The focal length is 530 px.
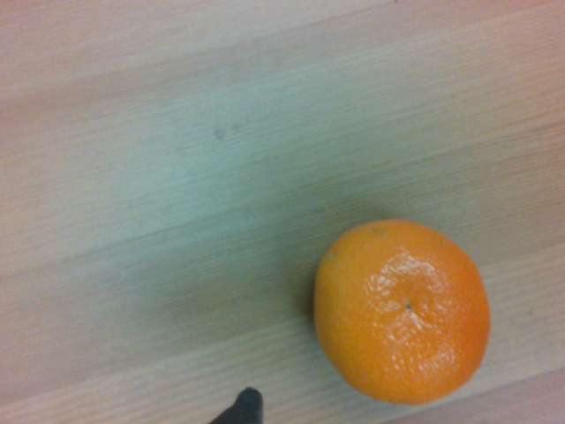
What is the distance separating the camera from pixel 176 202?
18.1 centimetres

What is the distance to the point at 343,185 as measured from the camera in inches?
7.30

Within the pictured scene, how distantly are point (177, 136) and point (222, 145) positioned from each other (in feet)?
0.051

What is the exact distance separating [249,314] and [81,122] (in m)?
0.086

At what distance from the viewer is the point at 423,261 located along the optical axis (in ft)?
0.484

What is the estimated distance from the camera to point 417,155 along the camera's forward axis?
0.615ft

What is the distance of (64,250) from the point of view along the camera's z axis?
0.178 meters

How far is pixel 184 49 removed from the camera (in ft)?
0.603

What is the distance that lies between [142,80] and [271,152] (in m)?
0.050

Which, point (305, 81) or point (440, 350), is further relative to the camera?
point (305, 81)

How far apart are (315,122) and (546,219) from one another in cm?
8.8

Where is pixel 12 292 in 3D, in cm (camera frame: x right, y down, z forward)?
(-8.8, 2.8, 17.6)

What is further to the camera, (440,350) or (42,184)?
(42,184)

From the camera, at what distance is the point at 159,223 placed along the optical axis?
0.180 m

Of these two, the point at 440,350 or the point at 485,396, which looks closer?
the point at 440,350

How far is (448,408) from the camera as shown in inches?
7.28

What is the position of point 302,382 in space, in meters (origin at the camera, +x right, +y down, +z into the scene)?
(0.006, 0.059, 0.182)

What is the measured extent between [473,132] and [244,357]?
0.111m

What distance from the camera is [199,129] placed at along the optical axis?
18.3 cm

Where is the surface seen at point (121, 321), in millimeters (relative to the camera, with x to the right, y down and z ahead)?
(-54, 38, 178)

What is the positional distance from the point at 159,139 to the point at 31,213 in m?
0.048
